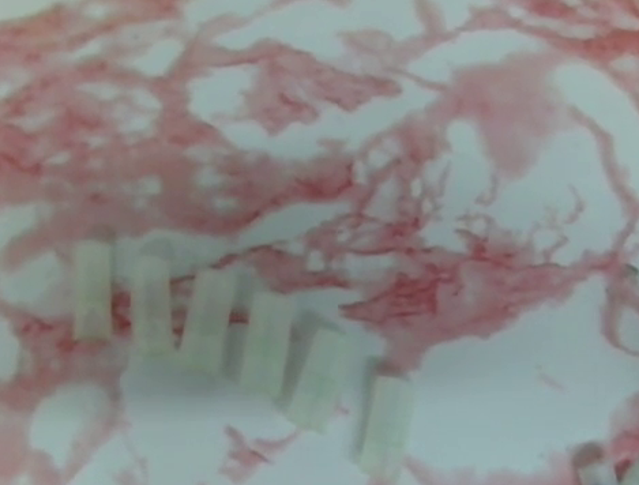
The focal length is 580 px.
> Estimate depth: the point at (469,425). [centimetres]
20.5 centimetres
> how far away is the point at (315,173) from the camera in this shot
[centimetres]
22.9 centimetres
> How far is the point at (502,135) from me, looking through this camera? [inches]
9.4 inches
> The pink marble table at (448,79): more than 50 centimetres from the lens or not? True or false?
false
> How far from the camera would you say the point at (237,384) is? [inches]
8.0 inches
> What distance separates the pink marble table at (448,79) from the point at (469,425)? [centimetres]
14.7 centimetres
